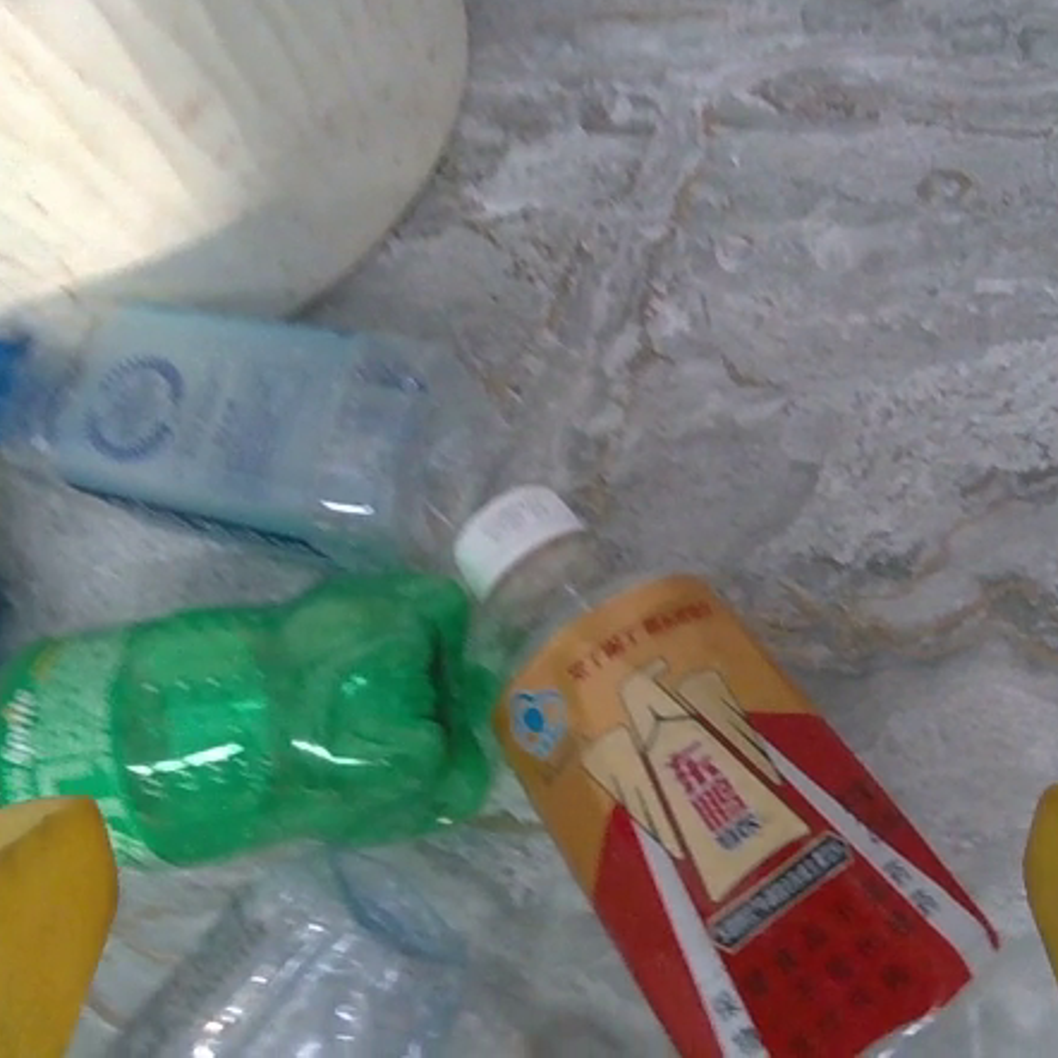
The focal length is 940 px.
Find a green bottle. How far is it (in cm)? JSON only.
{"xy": [321, 716], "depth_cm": 19.7}
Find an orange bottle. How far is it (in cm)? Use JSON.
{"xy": [779, 913], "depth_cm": 15.7}
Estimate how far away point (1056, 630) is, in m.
0.216
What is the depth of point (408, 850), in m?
0.234
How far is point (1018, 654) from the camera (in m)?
0.216
